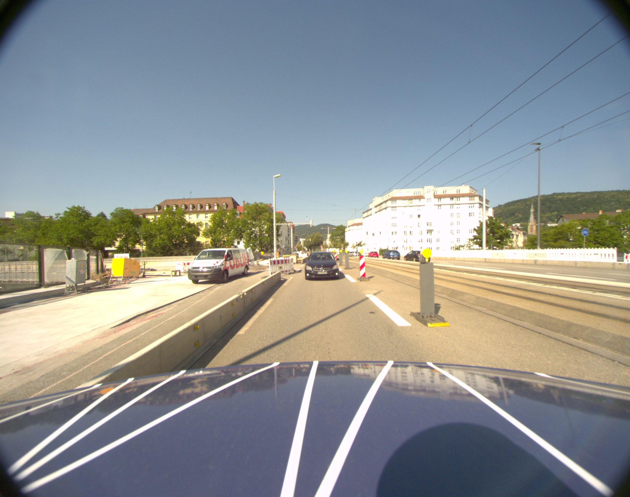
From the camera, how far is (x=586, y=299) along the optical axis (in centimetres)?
583

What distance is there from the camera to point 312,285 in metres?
10.3

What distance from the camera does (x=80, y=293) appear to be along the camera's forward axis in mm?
9767

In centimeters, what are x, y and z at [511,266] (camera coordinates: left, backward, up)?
(-1708, -1933, -136)

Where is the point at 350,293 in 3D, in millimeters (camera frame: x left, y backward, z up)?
(-1270, -8307, -1593)

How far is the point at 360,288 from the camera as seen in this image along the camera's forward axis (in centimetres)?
958

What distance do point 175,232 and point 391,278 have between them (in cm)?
6660

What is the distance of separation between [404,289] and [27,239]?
359 feet

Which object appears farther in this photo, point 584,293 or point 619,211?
point 619,211

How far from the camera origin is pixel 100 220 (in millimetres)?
68501

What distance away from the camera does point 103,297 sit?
9.25m

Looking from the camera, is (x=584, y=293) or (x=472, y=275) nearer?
(x=584, y=293)

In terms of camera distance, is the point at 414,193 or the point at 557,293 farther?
the point at 414,193

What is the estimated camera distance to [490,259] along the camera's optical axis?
25.1m

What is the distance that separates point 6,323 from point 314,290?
868cm

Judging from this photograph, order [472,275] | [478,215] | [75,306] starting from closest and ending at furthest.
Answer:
1. [75,306]
2. [472,275]
3. [478,215]

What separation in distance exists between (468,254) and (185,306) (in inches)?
1298

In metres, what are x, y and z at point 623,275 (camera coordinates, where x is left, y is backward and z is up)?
(-17.33, -12.47, -1.37)

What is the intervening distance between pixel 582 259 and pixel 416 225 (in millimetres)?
63016

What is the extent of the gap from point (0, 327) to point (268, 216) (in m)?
55.2

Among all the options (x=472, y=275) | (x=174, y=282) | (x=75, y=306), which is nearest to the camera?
(x=75, y=306)

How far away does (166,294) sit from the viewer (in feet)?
31.9

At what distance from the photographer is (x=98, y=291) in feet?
34.0
